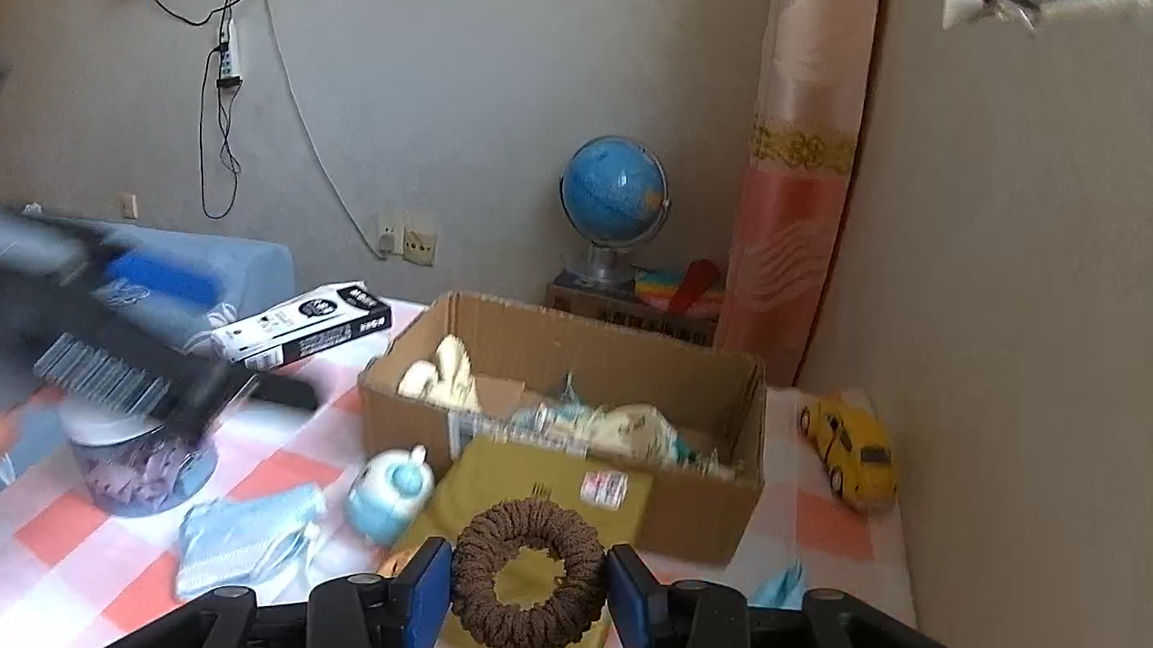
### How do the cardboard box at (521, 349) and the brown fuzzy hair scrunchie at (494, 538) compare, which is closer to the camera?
Looks like the brown fuzzy hair scrunchie.

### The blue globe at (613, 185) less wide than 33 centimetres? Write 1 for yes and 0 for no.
1

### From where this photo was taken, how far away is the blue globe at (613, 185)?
41.2 inches.

